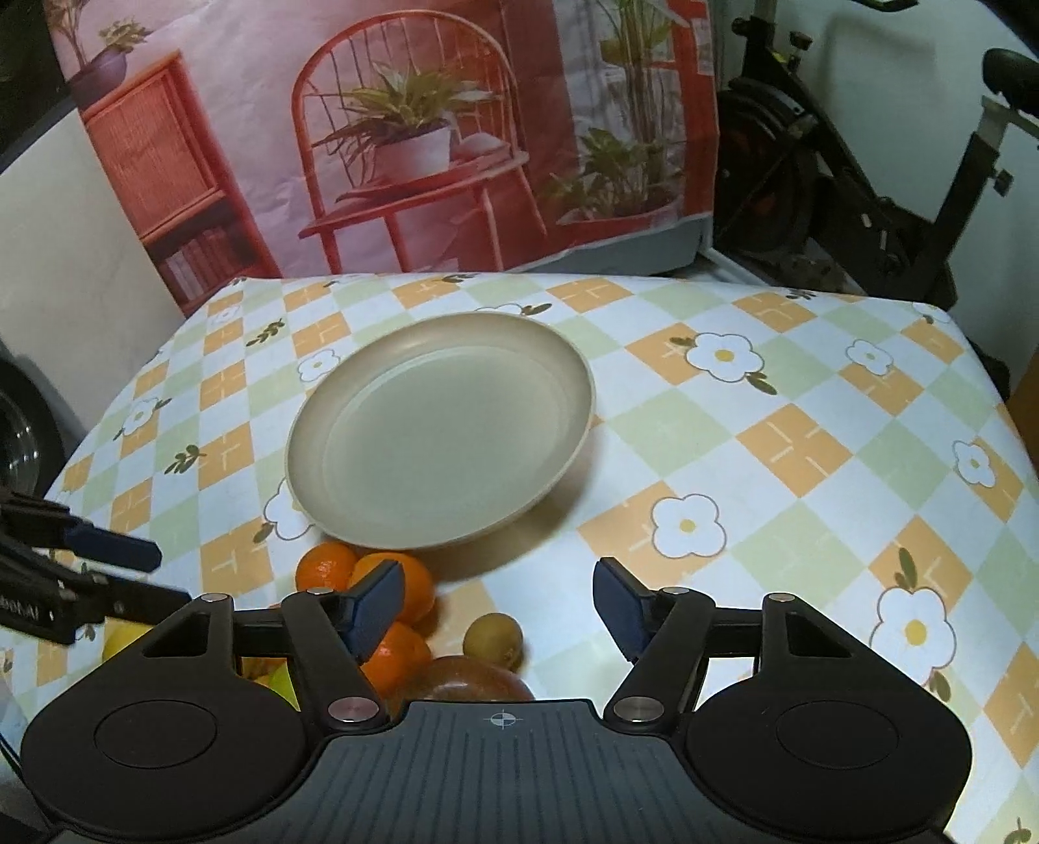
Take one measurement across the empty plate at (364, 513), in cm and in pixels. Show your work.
Real span ≈ 19.6 cm
Edge pixels: (288, 478), (594, 384)
Apparent span = √((594 - 288)² + (478 - 384)²) = 320 px
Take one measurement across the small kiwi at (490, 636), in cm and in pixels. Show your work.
Real span ≈ 2.6 cm
Edge pixels: (468, 628), (524, 649)
Apparent span = √((524 - 468)² + (649 - 628)²) = 60 px
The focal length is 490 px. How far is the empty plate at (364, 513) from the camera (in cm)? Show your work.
Depth = focal length · real span / apparent span = 490 · 19.6 / 320 = 30.0 cm
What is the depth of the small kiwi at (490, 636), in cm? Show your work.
Depth = focal length · real span / apparent span = 490 · 2.6 / 60 = 21.2 cm
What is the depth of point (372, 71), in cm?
61.7
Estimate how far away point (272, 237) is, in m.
0.755
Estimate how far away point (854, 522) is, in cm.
21.0
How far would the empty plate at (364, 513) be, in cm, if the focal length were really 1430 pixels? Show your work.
Depth = focal length · real span / apparent span = 1430 · 19.6 / 320 = 87.6 cm
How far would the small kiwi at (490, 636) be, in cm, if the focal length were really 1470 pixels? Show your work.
Depth = focal length · real span / apparent span = 1470 · 2.6 / 60 = 63.7 cm
